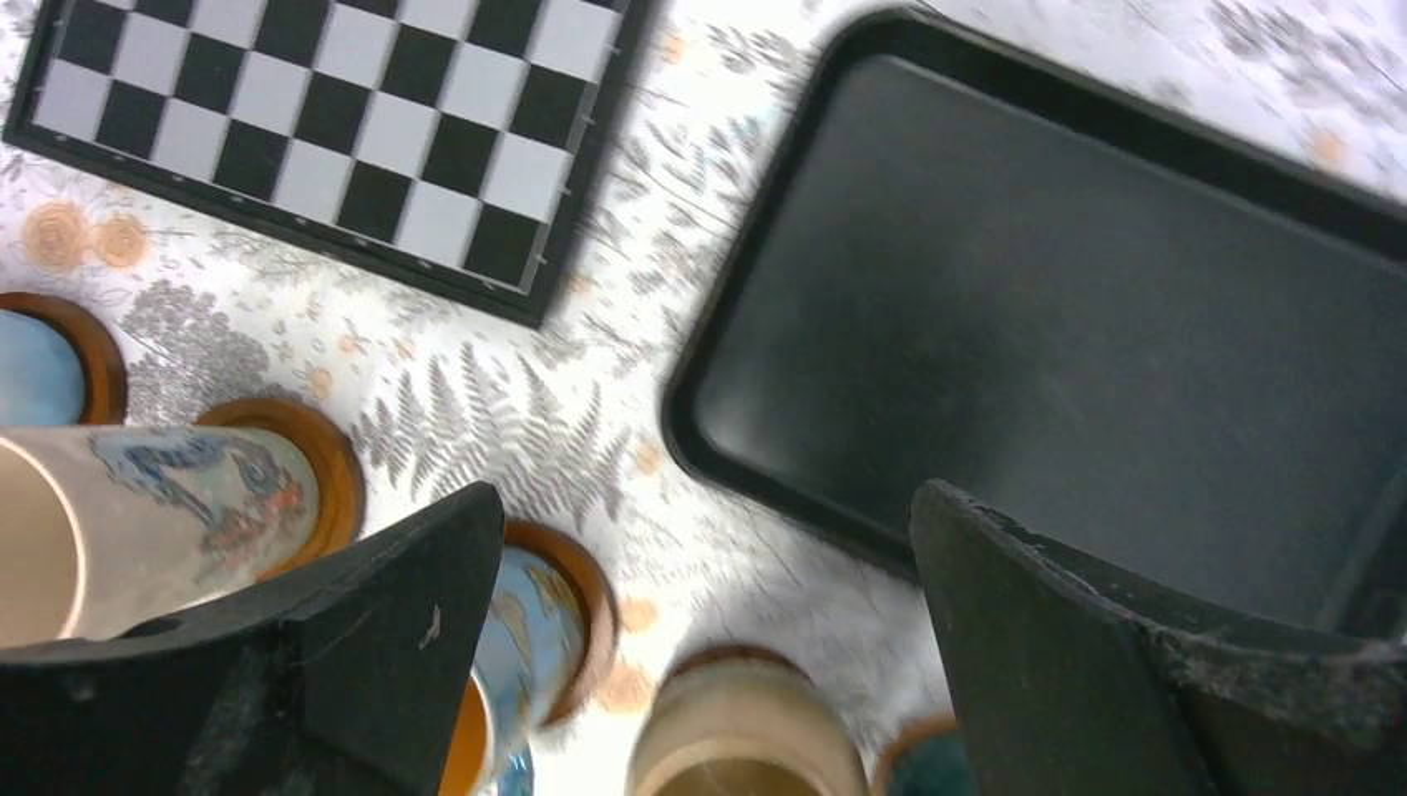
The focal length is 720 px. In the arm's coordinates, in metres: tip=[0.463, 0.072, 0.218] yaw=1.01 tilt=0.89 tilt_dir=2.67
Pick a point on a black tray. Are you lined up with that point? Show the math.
Black tray: pixel (1057, 307)
Spot straight below the gripper: (758, 447)
Error right in the picture: about 0.144 m
Error up in the picture: about 0.067 m
Picture right, in the arm's axes = (cos(yaw), sin(yaw)) = (cos(1.01), sin(1.01)) = (0.532, 0.847)
Picture up, in the arm's axes = (-sin(yaw), cos(yaw)) = (-0.847, 0.532)
Move = error right * picture right + error up * picture up = 0.144 * (0.532, 0.847) + 0.067 * (-0.847, 0.532) = (0.020, 0.158) m
Target = tip + move = (0.463, 0.072) + (0.020, 0.158) = (0.483, 0.230) m
Distance to move = sqrt(0.020^2 + 0.158^2) = 0.159 m
Lined up (within 0.02 m)? 0.159 >= 0.02, so no
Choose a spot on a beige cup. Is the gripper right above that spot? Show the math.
Beige cup: pixel (745, 733)
Spot straight below the gripper: (758, 447)
Error right in the picture: about 0.001 m
Error up in the picture: about -0.105 m
Picture right, in the arm's axes = (cos(yaw), sin(yaw)) = (cos(1.01), sin(1.01)) = (0.532, 0.847)
Picture up, in the arm's axes = (-sin(yaw), cos(yaw)) = (-0.847, 0.532)
Move = error right * picture right + error up * picture up = 0.001 * (0.532, 0.847) + (-0.105) * (-0.847, 0.532) = (0.089, -0.055) m
Target = tip + move = (0.463, 0.072) + (0.089, -0.055) = (0.552, 0.017) m
Distance to move = sqrt(0.089^2 + (-0.055)^2) = 0.105 m
Lined up (within 0.02 m)? 0.105 >= 0.02, so no
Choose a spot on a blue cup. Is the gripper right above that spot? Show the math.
Blue cup: pixel (42, 372)
Spot straight below the gripper: (758, 447)
Error right in the picture: about -0.370 m
Error up in the picture: about 0.039 m
Picture right, in the arm's axes = (cos(yaw), sin(yaw)) = (cos(1.01), sin(1.01)) = (0.532, 0.847)
Picture up, in the arm's axes = (-sin(yaw), cos(yaw)) = (-0.847, 0.532)
Move = error right * picture right + error up * picture up = -0.370 * (0.532, 0.847) + 0.039 * (-0.847, 0.532) = (-0.230, -0.293) m
Target = tip + move = (0.463, 0.072) + (-0.230, -0.293) = (0.233, -0.221) m
Distance to move = sqrt((-0.230)^2 + (-0.293)^2) = 0.372 m
Lined up (within 0.02 m)? 0.372 >= 0.02, so no
